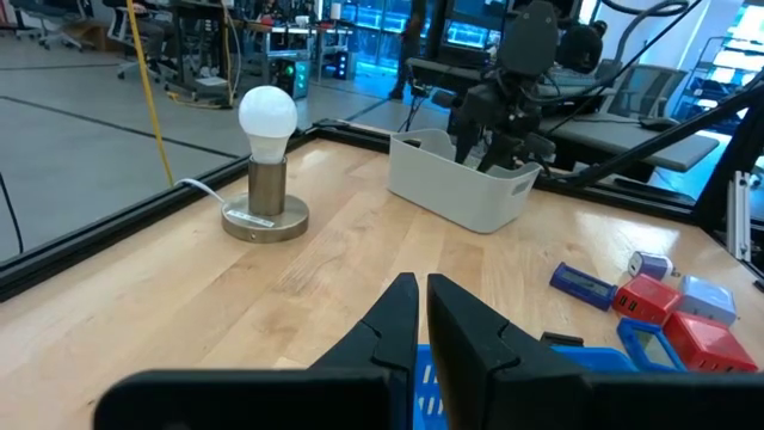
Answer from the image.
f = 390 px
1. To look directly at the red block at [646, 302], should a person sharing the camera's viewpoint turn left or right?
Right
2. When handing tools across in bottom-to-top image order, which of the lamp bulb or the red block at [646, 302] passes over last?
The lamp bulb
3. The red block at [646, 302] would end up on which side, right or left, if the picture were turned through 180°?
Left
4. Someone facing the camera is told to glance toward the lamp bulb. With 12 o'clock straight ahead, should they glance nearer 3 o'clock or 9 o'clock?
3 o'clock
